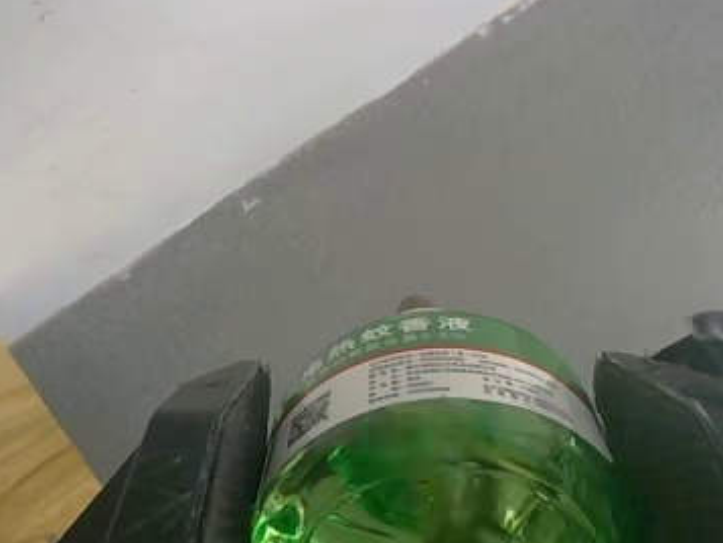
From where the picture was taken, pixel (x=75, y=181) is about 38 centimeters away.
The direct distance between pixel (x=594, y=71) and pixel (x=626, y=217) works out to 12 centimeters.
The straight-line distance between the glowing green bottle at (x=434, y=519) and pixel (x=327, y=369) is 2 centimeters.
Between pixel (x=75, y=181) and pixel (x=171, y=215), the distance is 19 centimeters.
